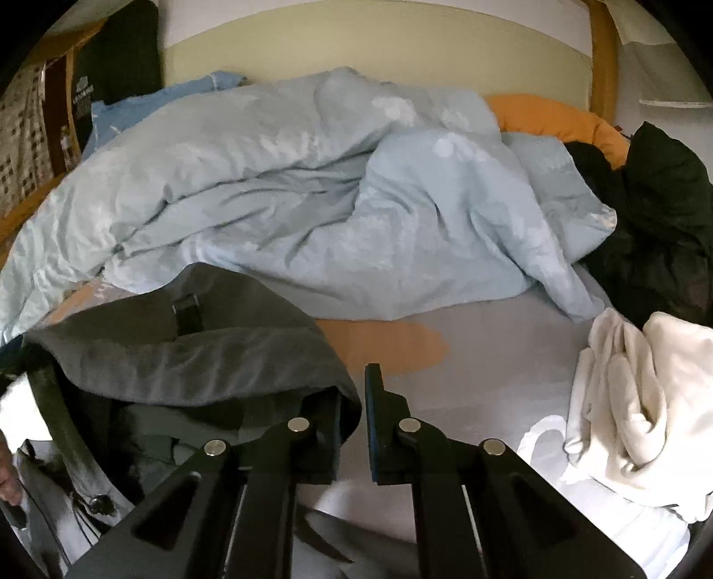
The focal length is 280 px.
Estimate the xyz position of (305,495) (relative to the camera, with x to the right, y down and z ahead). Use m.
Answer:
(-0.036, 0.138, 0.157)

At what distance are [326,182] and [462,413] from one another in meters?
0.405

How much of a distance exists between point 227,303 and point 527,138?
0.638 meters

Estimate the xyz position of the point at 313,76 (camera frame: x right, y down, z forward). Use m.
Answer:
(-0.099, -0.530, 0.482)

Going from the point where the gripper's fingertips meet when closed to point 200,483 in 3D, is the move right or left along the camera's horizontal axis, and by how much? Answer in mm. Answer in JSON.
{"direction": "left", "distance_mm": 40}

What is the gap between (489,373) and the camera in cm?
22.8

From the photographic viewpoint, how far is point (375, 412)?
0.289 feet

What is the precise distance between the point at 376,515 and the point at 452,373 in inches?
5.56

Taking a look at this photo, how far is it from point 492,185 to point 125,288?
57.2 cm

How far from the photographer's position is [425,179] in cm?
32.8

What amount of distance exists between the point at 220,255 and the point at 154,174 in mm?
236

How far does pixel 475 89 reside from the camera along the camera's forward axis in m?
0.551

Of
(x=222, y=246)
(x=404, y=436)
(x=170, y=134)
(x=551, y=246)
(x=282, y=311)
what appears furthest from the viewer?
(x=170, y=134)

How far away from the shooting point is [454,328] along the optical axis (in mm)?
272

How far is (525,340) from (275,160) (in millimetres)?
435

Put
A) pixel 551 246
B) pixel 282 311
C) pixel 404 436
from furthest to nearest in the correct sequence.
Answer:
pixel 551 246, pixel 282 311, pixel 404 436

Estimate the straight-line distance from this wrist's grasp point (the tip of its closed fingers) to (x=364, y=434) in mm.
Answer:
94

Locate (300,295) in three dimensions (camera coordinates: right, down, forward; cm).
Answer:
(-5.8, -0.5, 28.5)

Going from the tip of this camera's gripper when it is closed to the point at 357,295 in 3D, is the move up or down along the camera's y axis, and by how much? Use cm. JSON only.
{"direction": "up", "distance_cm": 4.2}

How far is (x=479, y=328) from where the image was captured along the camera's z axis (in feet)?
0.889

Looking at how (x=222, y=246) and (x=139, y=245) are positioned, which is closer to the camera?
(x=222, y=246)

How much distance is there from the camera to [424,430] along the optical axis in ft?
0.244

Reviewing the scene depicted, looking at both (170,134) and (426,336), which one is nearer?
(426,336)

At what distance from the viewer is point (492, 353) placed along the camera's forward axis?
24.6cm

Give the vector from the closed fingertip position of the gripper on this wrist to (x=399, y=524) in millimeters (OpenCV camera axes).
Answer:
(29, 115, 9)

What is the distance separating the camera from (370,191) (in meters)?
0.364
